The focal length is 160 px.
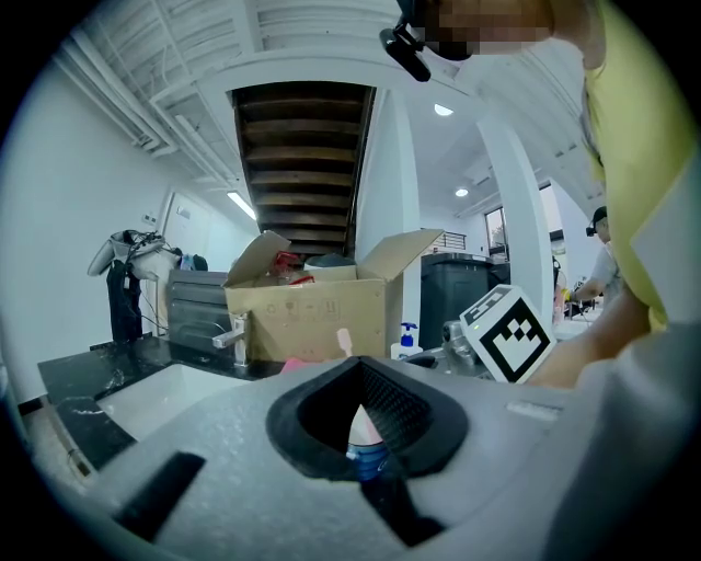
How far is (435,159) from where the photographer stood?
362.6 cm

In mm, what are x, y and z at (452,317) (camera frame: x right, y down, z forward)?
(577, 226, 865)

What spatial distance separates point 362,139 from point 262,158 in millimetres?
1016

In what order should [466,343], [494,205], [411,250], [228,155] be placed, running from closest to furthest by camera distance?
1. [466,343]
2. [411,250]
3. [228,155]
4. [494,205]

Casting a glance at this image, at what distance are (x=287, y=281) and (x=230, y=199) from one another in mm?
3325

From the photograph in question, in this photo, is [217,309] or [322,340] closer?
[322,340]

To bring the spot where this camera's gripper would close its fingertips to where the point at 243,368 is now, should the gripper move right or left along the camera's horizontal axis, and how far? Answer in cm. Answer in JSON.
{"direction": "left", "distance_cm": 32.6}

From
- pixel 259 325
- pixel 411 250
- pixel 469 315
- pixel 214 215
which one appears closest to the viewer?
pixel 469 315

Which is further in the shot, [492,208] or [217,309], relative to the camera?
[492,208]

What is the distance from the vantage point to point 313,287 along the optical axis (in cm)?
46.0

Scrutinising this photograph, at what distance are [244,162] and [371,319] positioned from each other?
6.485 ft

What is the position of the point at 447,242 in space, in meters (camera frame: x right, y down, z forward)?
(3.747, -1.425, 6.019)

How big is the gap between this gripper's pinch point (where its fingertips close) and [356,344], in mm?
410

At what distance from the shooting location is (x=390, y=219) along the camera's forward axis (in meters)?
0.976

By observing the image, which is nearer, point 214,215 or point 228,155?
point 228,155

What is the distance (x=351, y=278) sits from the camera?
3.359 feet

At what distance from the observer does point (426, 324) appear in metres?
0.958

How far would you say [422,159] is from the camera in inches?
145.35

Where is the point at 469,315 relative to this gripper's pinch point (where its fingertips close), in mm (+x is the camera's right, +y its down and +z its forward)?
(115, -14, 44)

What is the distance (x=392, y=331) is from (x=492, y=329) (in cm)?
79.9

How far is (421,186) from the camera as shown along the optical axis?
484.2 cm

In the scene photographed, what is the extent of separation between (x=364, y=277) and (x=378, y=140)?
4.439ft

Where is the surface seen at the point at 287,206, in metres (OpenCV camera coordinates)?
(-0.807, -0.883, 1.863)

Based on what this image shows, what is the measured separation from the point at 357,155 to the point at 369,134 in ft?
1.523

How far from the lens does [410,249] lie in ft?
1.852

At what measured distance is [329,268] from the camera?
103.1 centimetres

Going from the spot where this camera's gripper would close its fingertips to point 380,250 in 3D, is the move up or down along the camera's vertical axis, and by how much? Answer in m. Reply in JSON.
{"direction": "up", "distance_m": 0.201}
